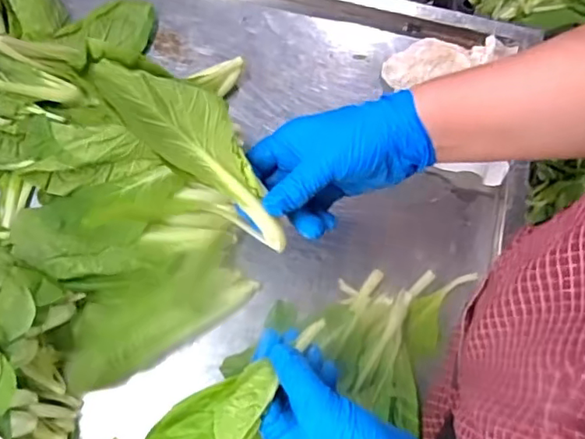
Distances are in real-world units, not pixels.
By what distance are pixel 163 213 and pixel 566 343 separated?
0.34 metres

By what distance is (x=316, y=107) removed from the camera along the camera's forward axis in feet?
1.98

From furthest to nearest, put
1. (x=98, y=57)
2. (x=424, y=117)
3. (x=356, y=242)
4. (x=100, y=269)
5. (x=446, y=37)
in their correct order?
(x=446, y=37), (x=356, y=242), (x=100, y=269), (x=424, y=117), (x=98, y=57)

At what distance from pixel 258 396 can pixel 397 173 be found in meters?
0.19

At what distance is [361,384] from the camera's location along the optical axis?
1.670ft

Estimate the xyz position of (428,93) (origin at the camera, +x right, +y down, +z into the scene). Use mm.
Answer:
(94, -88, 407)

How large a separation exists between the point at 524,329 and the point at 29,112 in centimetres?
44.2

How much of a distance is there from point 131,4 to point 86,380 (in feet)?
1.26

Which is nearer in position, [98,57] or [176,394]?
[98,57]

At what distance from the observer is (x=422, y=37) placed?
2.057ft

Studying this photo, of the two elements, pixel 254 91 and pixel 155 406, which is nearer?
pixel 155 406

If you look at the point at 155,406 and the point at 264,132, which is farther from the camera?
the point at 264,132

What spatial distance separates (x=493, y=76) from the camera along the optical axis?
1.308 feet

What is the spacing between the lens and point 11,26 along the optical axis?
53.1cm

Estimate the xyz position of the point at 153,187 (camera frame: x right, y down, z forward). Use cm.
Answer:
(-12.5, -2.8, 50.2)

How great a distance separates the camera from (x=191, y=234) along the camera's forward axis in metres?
0.52

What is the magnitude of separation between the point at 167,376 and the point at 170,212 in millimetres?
157

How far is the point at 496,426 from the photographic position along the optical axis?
1.021 feet

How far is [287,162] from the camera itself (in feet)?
1.41

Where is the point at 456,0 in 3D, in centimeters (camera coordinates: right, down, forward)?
(25.4, -34.3, 91.3)

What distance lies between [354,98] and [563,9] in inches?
20.70

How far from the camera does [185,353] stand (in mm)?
541

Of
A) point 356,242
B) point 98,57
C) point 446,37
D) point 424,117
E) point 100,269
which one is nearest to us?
point 98,57
